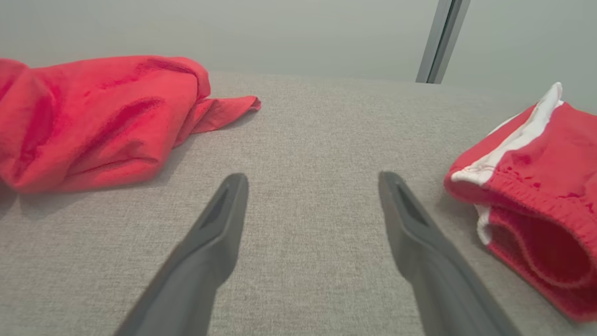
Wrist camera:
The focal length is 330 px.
Input: How far is it from the surface at (273, 290) over to the surface at (124, 271)? Tell me briefly.
Output: 8.2 cm
Input: How far off is the surface at (124, 271) from whoever took this picture? Tell me briefly.
Output: That's 19.1 cm.
Input: The surface at (216, 46) to the surface at (571, 151), how far? Tell me briefly.
Output: roughly 62.1 cm
Input: What's the distance to the surface at (273, 290) from the camera position? Tell me briefly.
Output: Close to 18.7 cm.
